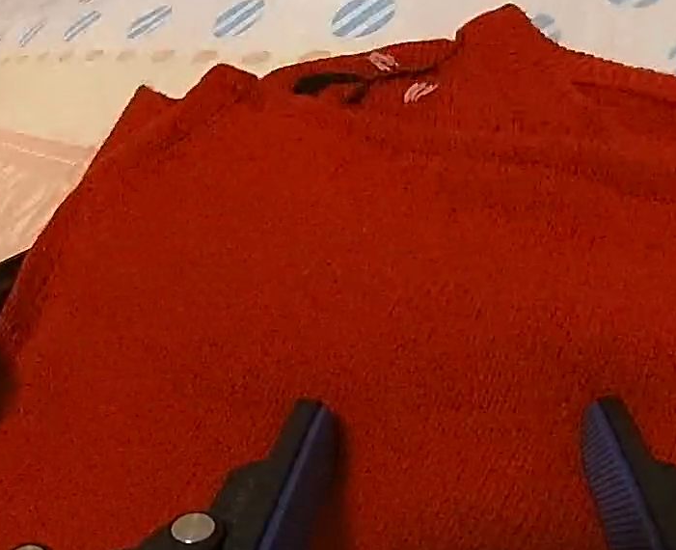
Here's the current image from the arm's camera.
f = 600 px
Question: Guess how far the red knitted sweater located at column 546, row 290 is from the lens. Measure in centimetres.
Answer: 13.2cm

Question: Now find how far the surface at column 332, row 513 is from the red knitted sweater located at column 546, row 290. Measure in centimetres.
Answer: 7.0cm

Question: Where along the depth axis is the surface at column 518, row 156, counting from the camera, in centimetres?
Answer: 16.3cm

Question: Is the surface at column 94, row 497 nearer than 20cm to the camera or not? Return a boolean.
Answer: true

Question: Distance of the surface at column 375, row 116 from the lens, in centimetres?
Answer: 18.7cm

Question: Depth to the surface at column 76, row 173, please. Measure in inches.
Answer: 9.9in

